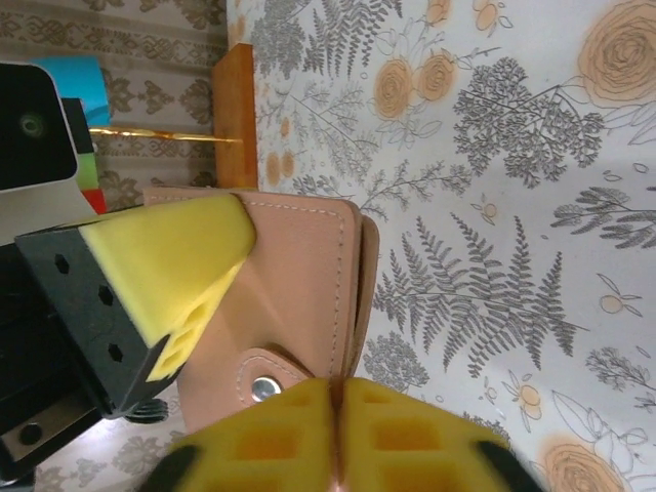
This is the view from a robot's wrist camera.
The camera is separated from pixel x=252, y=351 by 11 cm.
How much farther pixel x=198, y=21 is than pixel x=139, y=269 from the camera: 51 cm.
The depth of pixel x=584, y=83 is 17 cm.
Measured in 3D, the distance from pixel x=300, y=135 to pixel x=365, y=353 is 22 cm.
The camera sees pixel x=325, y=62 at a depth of 35 cm.
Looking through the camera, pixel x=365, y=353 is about 34 cm away.
